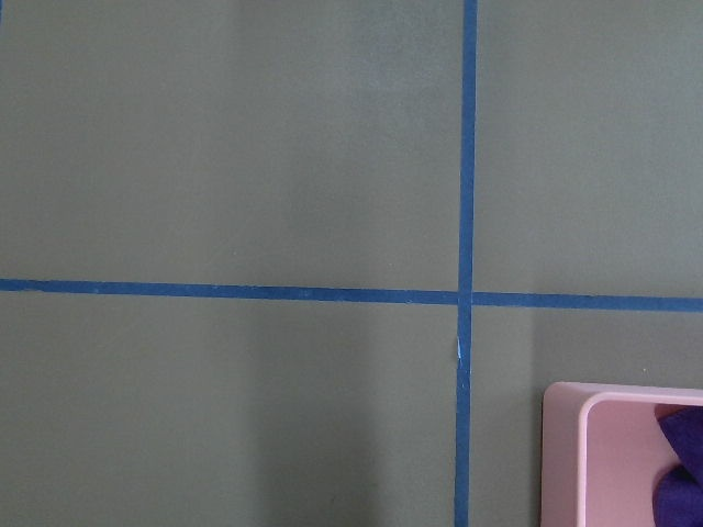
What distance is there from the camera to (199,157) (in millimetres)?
408

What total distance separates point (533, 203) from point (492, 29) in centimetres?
14.0

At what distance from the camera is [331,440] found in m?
0.381

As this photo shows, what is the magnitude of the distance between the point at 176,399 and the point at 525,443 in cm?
26.5

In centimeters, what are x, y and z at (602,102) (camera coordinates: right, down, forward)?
(18.8, -12.0, 38.3)

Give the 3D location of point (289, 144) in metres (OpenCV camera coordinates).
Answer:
(-0.050, -0.093, 0.402)

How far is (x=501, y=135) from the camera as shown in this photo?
0.388 meters

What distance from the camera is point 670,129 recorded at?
377mm

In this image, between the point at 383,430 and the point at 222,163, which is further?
the point at 222,163

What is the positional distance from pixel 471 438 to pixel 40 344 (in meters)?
0.346

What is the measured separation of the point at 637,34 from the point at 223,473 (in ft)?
1.505

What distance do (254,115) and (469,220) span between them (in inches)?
7.44

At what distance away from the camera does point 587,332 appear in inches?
14.61

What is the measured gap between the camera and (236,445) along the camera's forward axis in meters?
0.387

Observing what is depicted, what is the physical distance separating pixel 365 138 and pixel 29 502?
15.33 inches

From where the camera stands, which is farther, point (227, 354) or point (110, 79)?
point (110, 79)

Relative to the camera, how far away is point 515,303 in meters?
0.377

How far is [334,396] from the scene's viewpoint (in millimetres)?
384

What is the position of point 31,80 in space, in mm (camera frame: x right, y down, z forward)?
(-271, -153, 426)

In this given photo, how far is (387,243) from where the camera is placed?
15.32 inches
